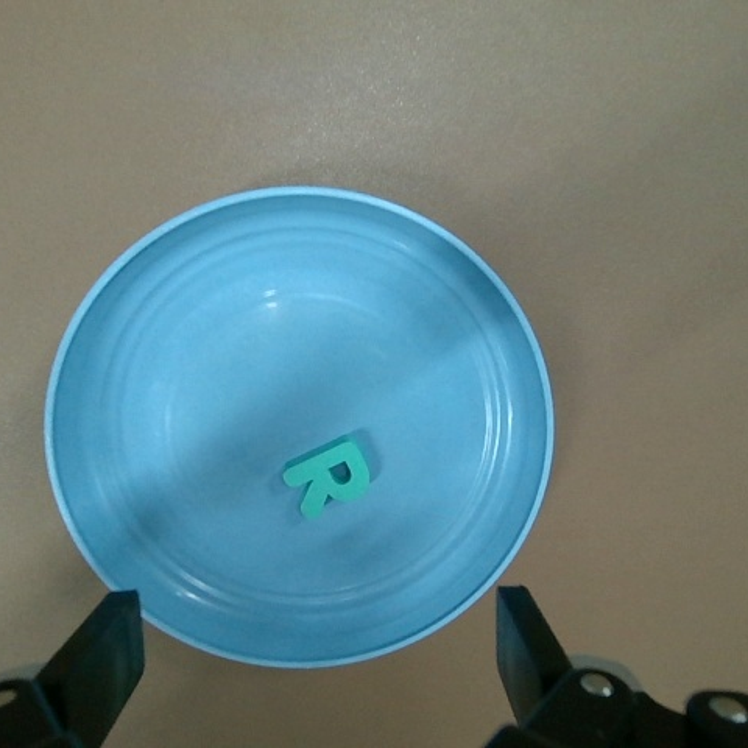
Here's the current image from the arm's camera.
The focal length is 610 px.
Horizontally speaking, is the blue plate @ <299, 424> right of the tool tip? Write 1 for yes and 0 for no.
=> 0
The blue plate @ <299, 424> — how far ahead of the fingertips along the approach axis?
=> 9.5 cm.
